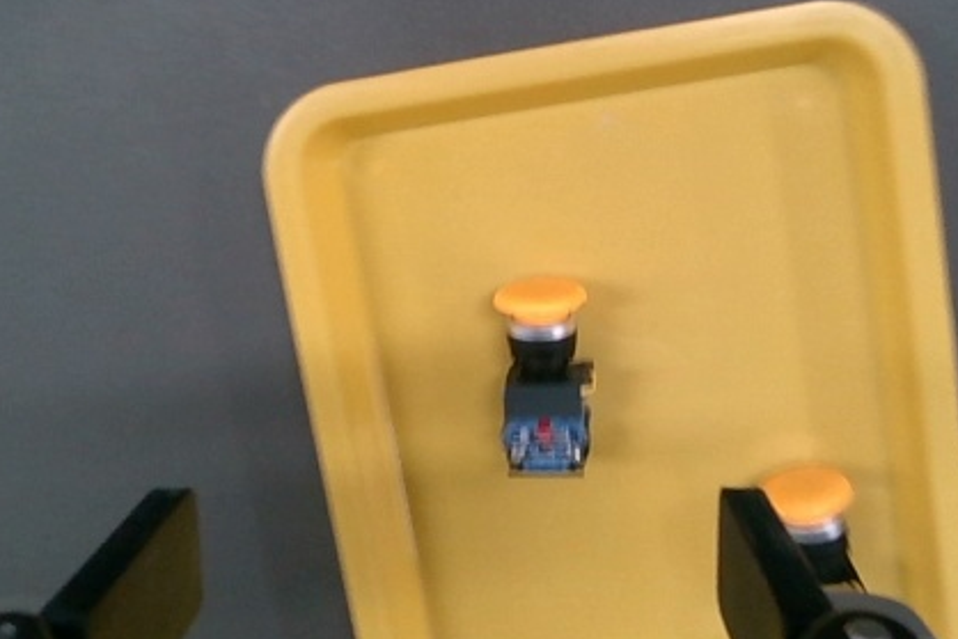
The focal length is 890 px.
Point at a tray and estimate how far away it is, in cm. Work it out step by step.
Position in the image: (723, 184)
Endpoints: (316, 449), (955, 339)
Span in pixels = √((955 - 316)² + (449 - 339)²) = 648 px
Actual span ≈ 27.0 cm
Distance = focal length × actual span / span in pixels = 890 × 27.0 / 648 = 37.1 cm
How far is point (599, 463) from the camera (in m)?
0.404
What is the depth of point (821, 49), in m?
0.356
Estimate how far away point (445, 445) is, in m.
0.411
